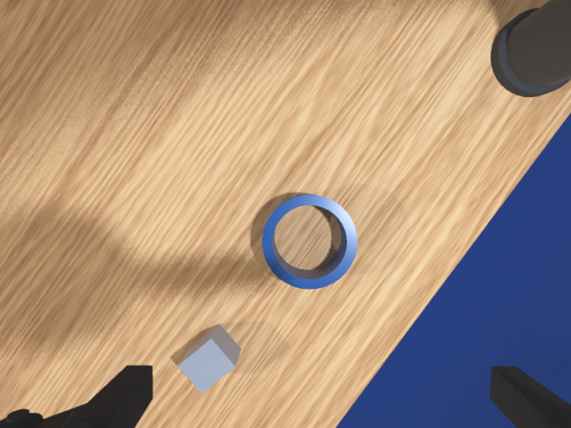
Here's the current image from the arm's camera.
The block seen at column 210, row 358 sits 41.7 cm from the camera.
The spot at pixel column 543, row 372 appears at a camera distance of 118.0 cm.
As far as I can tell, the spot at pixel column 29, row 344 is 46.8 cm from the camera.
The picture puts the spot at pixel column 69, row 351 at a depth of 46.7 cm.
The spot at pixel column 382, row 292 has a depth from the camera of 45.7 cm.
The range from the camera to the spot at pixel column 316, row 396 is 46.6 cm.
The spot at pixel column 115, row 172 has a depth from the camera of 45.4 cm.
